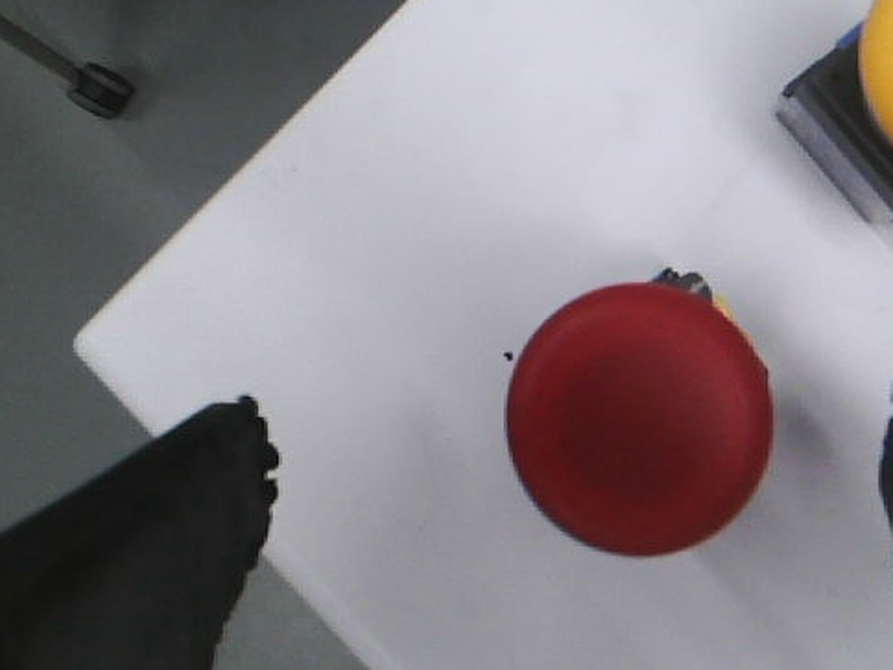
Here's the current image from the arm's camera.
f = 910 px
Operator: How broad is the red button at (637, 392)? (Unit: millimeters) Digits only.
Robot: 38
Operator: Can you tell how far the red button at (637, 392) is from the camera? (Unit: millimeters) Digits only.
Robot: 130
